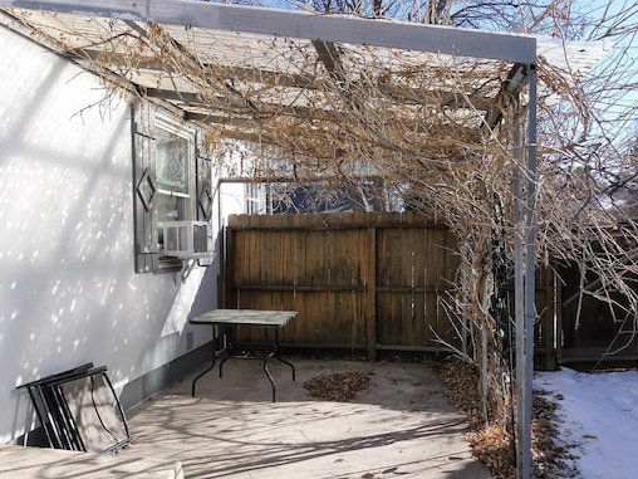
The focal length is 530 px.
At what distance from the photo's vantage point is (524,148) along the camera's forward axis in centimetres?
271

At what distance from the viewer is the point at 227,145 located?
6.28 meters

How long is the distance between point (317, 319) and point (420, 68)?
4693 millimetres

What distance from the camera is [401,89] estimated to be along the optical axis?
3.34 m

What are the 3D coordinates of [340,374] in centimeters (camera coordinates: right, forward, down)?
(26, 629, 160)

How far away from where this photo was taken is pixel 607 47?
2.85 m

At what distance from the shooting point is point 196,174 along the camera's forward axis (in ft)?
21.2

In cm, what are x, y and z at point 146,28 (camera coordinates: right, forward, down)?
(-106, 327, -129)

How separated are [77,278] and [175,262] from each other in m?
1.78

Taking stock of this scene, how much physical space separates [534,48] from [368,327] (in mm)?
4945

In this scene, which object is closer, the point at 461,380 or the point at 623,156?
the point at 623,156

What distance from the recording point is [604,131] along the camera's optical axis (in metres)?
2.71

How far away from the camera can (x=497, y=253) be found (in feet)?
13.1

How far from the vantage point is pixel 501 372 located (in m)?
4.09

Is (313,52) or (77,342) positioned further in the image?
(77,342)

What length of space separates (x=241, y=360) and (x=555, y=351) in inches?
152

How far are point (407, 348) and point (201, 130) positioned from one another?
3.86 metres

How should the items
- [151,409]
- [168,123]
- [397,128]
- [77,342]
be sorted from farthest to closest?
[168,123] > [151,409] > [77,342] > [397,128]

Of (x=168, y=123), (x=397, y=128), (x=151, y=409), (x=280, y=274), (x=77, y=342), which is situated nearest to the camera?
(x=397, y=128)

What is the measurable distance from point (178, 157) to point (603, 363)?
548cm

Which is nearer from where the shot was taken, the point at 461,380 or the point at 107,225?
the point at 107,225

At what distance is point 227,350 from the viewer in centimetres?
740

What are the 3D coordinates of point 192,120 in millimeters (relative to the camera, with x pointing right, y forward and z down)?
(-1486, 6263, -1400)
